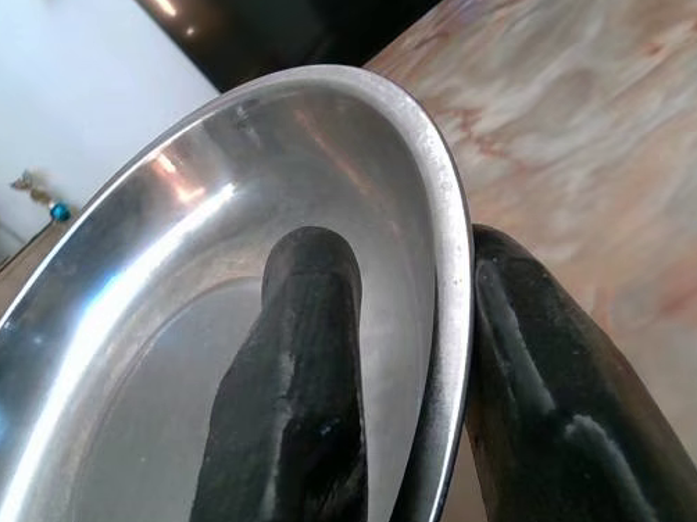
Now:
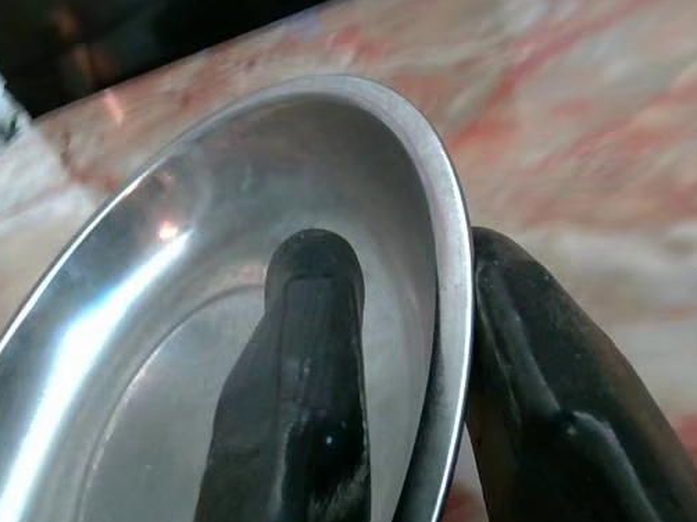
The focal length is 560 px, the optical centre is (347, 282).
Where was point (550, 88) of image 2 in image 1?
out of view
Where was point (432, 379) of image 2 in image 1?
on the gripper
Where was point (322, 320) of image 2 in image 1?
on the gripper
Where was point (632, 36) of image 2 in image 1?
out of view
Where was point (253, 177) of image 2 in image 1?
moved
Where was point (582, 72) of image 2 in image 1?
out of view
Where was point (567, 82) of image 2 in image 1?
out of view
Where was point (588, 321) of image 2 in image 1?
on the gripper
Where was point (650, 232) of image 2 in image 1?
out of view
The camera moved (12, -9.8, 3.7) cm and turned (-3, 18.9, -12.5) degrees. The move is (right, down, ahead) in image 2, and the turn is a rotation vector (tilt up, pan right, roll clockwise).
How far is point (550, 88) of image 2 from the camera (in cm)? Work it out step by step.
Match in image 1: out of view, so can't triangulate
Estimated depth ≈ 31.2 cm
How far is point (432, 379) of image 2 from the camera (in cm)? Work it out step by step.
Match in image 1: it moves with the camera, so can't triangulate
Estimated depth ≈ 6.9 cm
